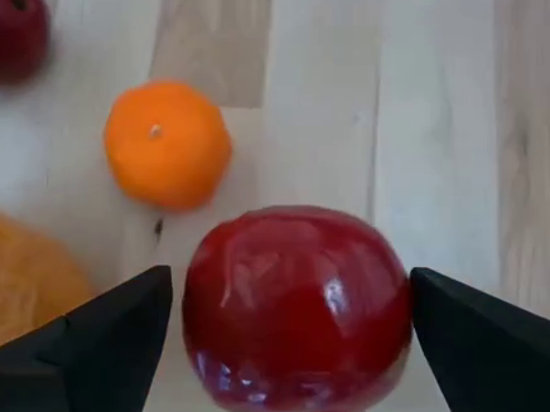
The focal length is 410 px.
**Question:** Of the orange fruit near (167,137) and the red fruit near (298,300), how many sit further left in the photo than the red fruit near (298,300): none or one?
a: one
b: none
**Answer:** a

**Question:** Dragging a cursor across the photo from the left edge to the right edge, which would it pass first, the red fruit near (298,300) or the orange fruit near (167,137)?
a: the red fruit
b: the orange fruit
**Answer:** b

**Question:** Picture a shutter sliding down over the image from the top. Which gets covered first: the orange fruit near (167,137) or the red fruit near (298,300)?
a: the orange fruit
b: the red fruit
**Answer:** a

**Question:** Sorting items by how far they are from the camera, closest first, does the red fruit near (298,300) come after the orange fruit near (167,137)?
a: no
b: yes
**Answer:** a

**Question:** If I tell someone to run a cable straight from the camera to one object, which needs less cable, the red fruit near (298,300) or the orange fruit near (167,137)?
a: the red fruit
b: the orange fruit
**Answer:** a

